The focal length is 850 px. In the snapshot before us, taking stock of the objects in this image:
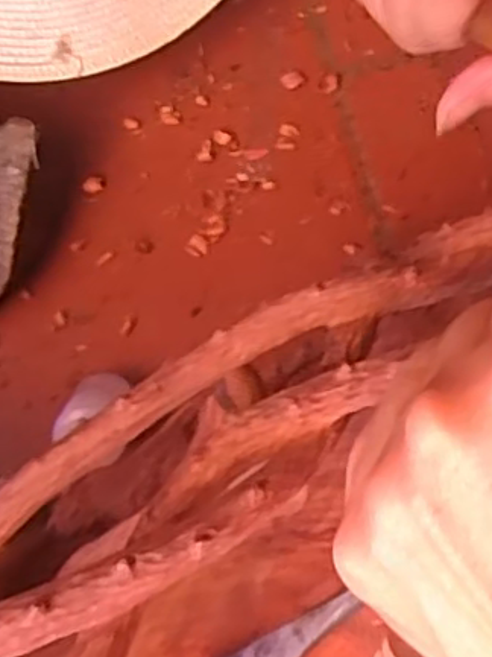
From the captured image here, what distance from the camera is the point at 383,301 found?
0.251 m

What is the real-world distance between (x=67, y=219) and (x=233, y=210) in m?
0.100

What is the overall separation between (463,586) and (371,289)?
0.321 ft

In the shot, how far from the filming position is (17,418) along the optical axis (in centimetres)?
49.4

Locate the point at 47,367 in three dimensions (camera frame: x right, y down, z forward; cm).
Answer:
(-11.2, 2.0, 49.8)

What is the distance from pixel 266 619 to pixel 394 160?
337 millimetres

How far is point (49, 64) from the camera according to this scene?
0.465 meters

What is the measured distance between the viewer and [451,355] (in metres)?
0.183

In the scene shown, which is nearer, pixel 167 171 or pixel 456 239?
pixel 456 239

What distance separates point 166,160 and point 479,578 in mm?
396

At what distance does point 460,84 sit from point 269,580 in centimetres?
16.7

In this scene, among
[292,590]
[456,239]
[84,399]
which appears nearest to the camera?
[292,590]

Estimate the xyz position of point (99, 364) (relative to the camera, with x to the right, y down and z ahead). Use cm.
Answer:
(-8.2, 1.8, 49.5)

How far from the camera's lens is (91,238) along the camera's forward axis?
0.511 meters

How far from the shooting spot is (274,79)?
20.86 inches

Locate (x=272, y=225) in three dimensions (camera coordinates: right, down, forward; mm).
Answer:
(16, -62, 506)

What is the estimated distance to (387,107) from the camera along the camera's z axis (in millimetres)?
517

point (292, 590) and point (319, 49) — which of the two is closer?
point (292, 590)

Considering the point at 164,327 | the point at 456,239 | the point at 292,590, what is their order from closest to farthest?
the point at 292,590 → the point at 456,239 → the point at 164,327

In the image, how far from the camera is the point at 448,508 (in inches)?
6.60

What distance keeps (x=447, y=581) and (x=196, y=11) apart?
0.388m

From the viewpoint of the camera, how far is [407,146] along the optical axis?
0.508 meters
